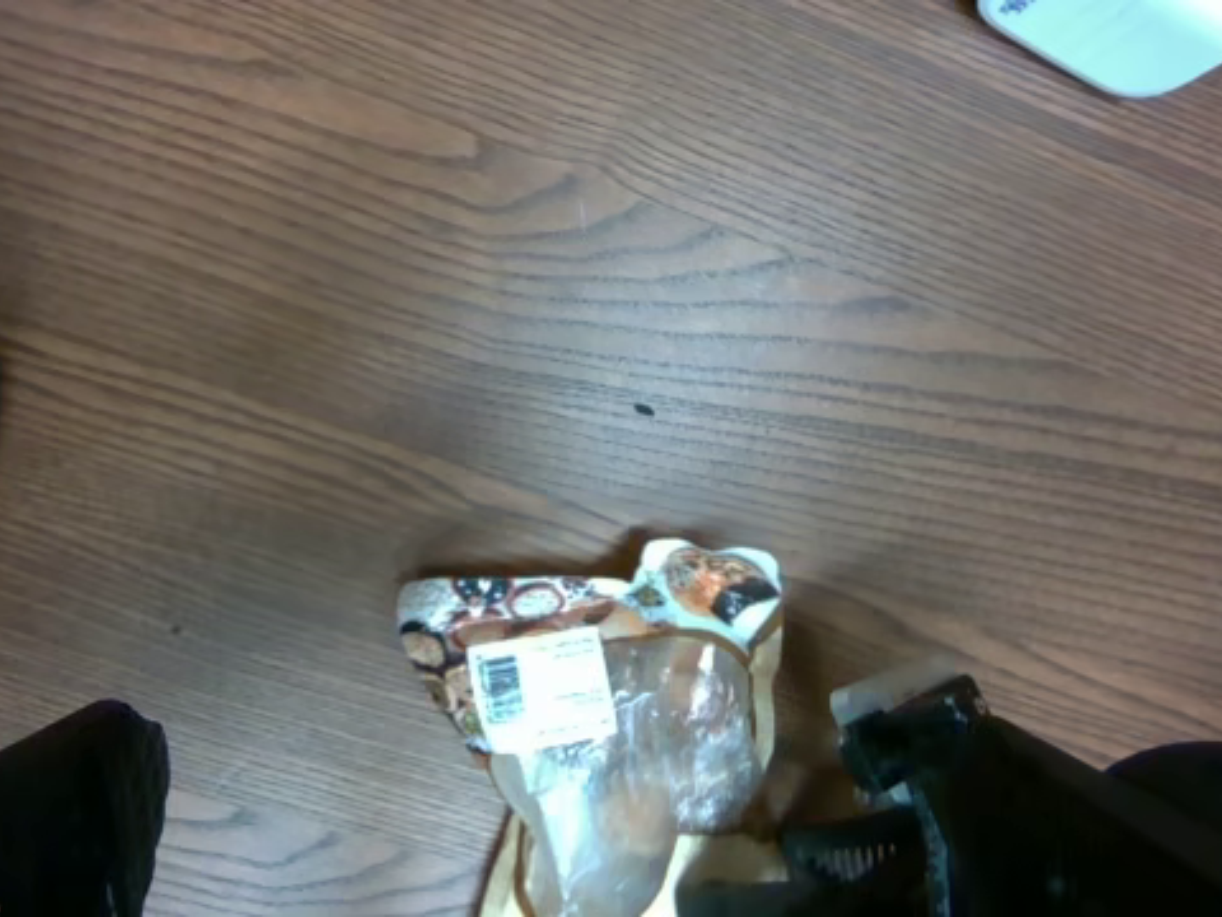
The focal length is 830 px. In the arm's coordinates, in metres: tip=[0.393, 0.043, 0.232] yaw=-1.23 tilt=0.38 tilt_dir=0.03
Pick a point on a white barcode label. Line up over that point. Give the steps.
White barcode label: at (538, 676)
Where the gripper would land: (478, 487)
Offset right in the picture: about 0.020 m
Offset up in the picture: about -0.066 m
Picture right, in the arm's axes = (cos(yaw), sin(yaw)) = (cos(-1.23), sin(-1.23)) = (0.334, -0.942)
Picture up, in the arm's axes = (-sin(yaw), cos(yaw)) = (0.942, 0.334)
Move = offset right * picture right + offset up * picture up = 0.020 * (0.334, -0.942) + (-0.066) * (0.942, 0.334) = (-0.055, -0.041) m
New position = tip + move = (0.393, 0.043) + (-0.055, -0.041) = (0.338, 0.002) m
Distance to move = sqrt((-0.055)^2 + (-0.041)^2) = 0.069 m
Already lined up (within 0.02 m)? 0.069 >= 0.02, so no
